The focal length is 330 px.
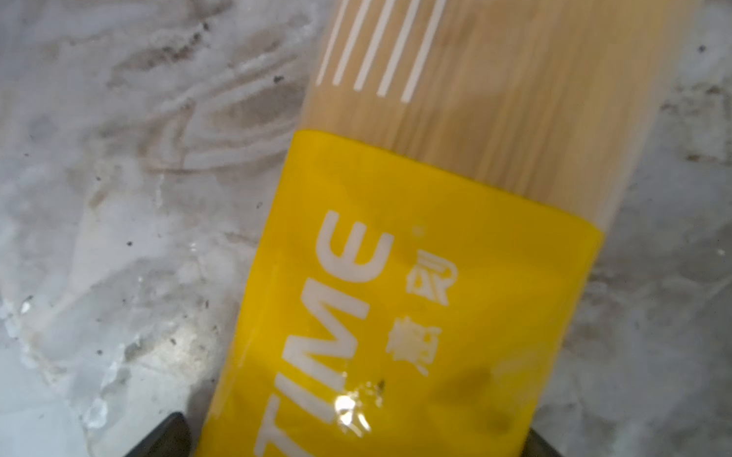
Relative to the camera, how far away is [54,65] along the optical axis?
3.52 inches

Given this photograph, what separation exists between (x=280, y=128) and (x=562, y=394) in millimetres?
111

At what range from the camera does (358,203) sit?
7.1cm

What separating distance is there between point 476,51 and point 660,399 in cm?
11.0

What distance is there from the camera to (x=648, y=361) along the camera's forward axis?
10.4cm

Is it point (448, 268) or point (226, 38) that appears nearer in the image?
point (448, 268)

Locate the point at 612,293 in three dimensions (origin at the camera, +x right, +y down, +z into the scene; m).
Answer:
(0.073, 0.018, 0.103)

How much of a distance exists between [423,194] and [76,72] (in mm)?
103

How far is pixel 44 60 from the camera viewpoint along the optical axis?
89 millimetres

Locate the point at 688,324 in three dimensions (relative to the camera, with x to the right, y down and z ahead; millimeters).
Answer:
(96, 27, 105)

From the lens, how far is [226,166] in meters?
0.093

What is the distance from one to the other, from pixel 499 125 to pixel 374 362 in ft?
0.177

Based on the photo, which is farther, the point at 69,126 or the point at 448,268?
the point at 69,126

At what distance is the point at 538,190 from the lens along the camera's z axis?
7.3 centimetres

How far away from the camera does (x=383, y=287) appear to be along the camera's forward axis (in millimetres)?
69

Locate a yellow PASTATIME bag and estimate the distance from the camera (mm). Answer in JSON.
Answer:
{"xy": [414, 306], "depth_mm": 68}

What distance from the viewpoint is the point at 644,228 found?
104 millimetres
